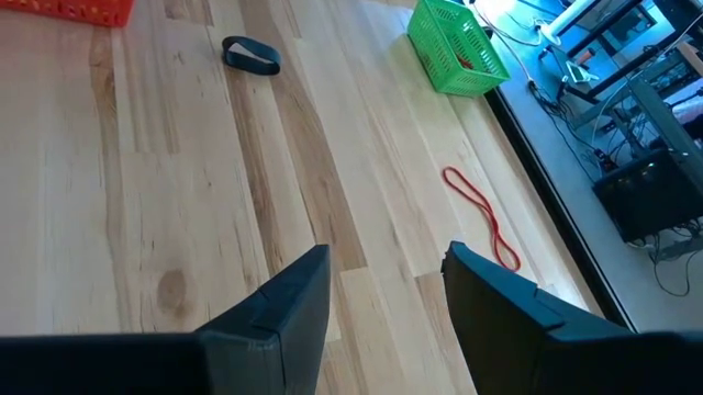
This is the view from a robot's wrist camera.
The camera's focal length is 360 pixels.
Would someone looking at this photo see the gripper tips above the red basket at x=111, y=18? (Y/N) N
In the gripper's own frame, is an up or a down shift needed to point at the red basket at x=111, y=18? Up
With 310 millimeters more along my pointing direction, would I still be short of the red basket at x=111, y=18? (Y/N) N
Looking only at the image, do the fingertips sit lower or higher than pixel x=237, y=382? Higher
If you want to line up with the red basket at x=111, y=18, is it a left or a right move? Left
